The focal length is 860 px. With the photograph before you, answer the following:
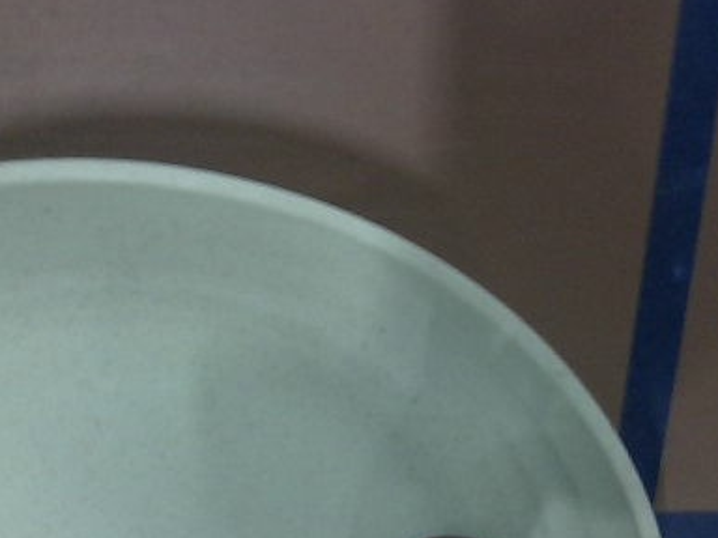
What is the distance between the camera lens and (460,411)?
0.16m

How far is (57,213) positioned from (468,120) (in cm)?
7.0

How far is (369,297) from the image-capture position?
0.15 metres

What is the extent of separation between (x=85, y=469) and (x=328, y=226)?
7.2 centimetres

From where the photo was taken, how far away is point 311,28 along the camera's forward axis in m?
0.15

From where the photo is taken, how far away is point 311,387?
0.531ft

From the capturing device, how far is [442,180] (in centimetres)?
15.6

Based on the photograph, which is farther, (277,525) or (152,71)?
(277,525)

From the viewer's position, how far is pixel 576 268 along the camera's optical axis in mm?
162

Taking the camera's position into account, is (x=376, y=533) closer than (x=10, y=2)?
No

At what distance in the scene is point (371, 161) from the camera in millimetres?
155

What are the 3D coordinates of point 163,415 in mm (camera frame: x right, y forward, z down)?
(-36, 162, 27)

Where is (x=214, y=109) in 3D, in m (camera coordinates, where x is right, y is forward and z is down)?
(-0.025, 0.151, -0.027)

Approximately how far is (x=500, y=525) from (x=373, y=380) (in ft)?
0.13

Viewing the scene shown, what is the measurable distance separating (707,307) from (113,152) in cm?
11.4

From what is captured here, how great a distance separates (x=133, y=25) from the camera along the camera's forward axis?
147 mm

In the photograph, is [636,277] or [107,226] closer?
[107,226]

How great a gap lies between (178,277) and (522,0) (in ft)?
0.25

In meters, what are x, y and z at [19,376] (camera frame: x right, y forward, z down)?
(-0.061, 0.158, 0.020)

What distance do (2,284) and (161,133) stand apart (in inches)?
1.48

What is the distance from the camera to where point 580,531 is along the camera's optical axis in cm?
15.9
